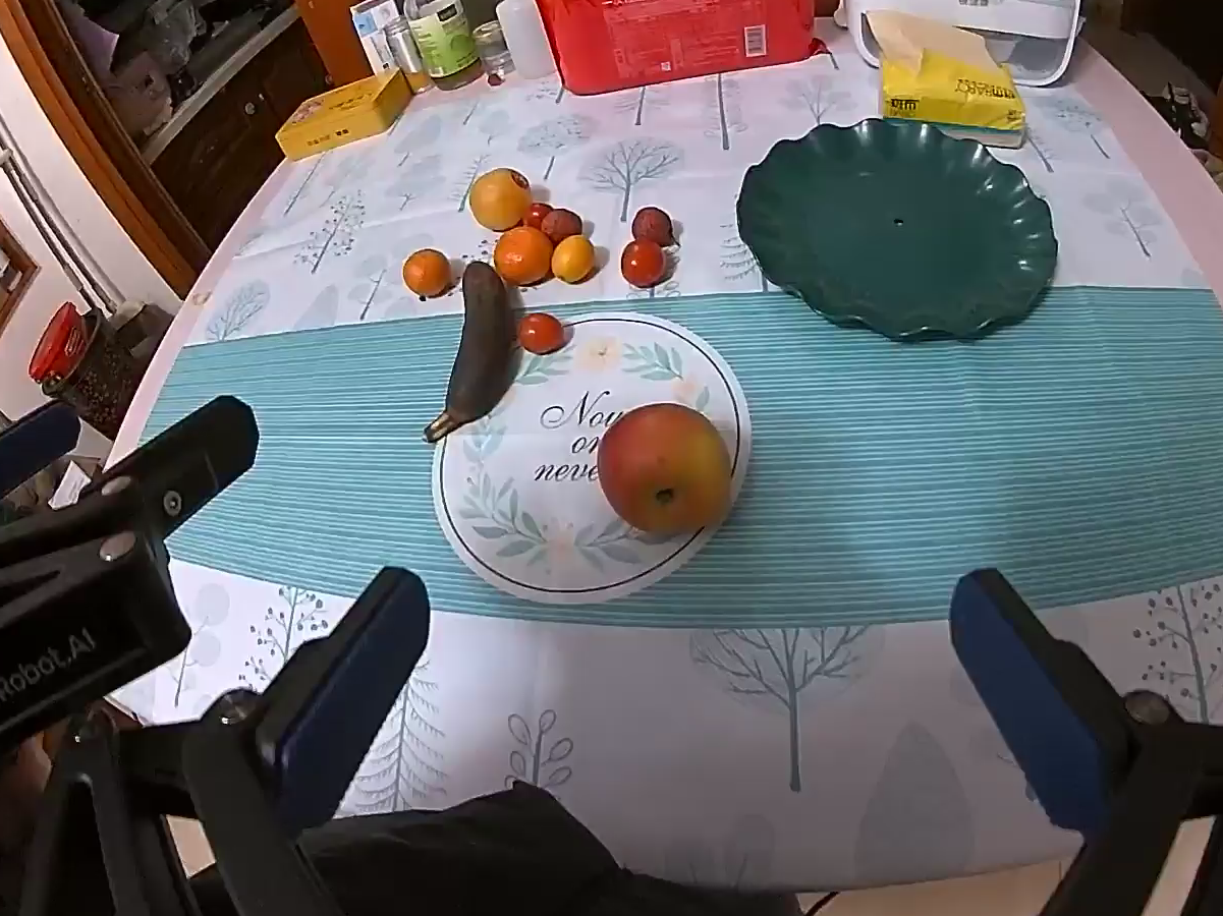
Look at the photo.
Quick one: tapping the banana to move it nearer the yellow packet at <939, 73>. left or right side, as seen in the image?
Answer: Left
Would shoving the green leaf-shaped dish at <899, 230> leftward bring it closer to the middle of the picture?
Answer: Yes
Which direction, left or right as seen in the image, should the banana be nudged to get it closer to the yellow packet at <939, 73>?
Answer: Right
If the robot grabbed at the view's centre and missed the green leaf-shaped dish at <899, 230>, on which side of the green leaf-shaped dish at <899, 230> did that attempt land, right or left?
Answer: Left
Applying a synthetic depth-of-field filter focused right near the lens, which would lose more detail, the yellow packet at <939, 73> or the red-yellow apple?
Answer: The yellow packet
